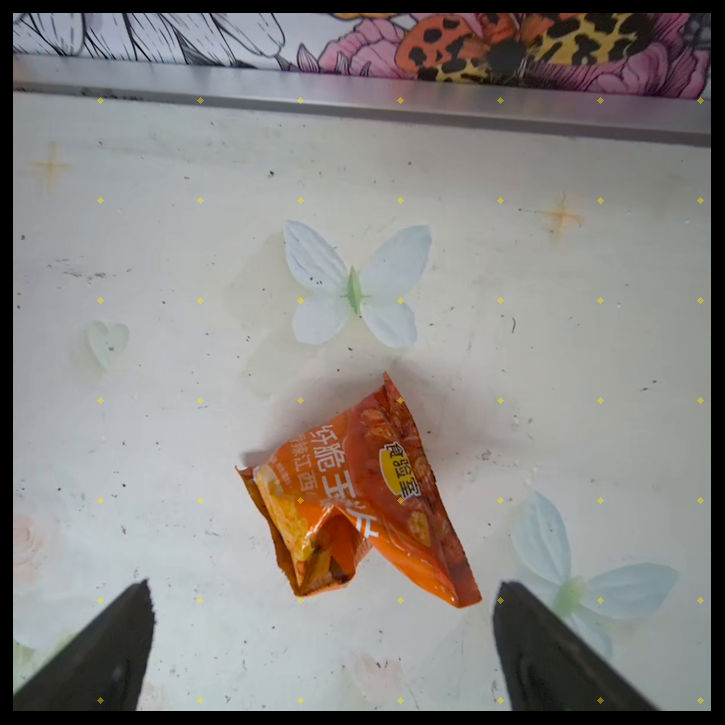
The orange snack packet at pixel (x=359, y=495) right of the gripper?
yes
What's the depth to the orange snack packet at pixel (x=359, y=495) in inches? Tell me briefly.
8 in.
